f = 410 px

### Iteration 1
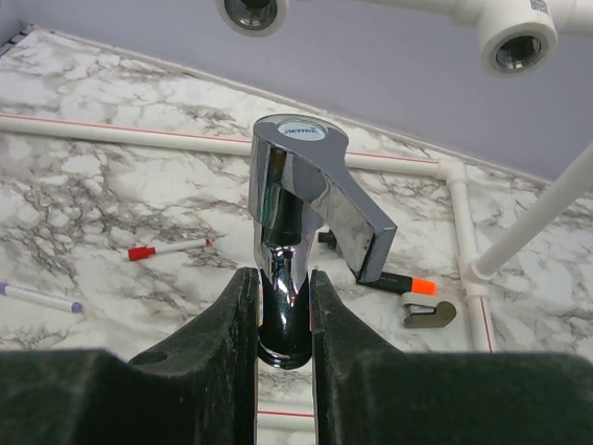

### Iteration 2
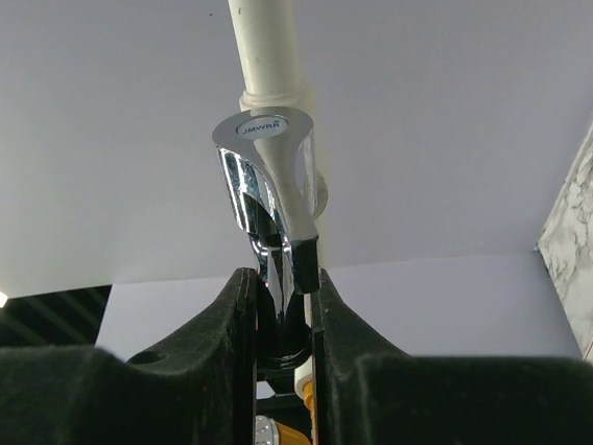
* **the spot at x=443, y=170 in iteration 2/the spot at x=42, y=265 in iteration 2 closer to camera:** The spot at x=443, y=170 in iteration 2.

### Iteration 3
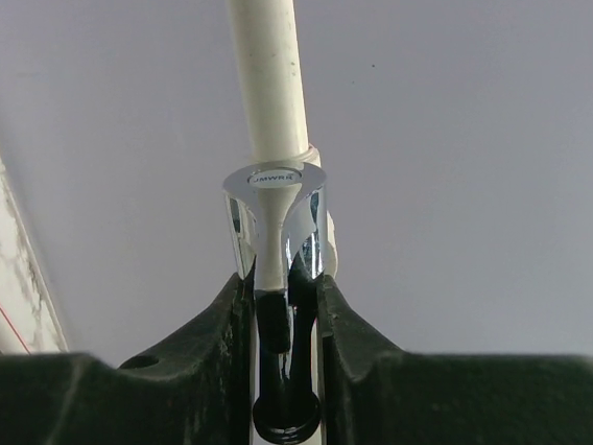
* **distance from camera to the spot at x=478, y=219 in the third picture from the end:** 24.6 in.
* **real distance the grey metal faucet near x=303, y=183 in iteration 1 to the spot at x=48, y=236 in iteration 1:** 21.5 in.
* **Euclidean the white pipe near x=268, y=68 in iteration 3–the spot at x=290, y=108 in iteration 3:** 0.6 in.
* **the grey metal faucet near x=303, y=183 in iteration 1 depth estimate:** 4.3 in.
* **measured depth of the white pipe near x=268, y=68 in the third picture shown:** 5.8 in.
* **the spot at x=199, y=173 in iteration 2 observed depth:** 26.1 in.
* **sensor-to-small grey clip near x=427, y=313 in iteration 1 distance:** 20.3 in.
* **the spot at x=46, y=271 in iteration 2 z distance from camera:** 35.0 in.
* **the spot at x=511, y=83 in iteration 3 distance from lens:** 19.7 in.
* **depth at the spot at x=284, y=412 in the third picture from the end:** 17.9 in.
